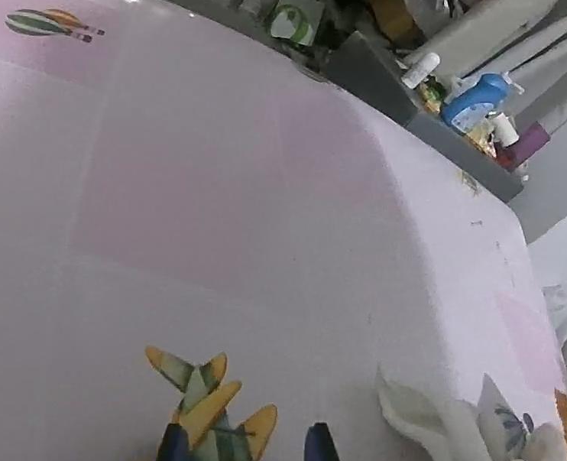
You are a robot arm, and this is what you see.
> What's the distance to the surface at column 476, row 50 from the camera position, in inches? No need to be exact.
46 inches
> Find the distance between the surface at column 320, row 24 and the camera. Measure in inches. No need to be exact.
73 inches
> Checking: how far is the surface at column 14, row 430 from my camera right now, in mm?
92 millimetres
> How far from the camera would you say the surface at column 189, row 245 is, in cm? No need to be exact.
17 centimetres
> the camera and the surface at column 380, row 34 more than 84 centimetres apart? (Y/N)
Y
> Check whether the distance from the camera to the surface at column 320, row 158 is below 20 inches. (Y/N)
Y
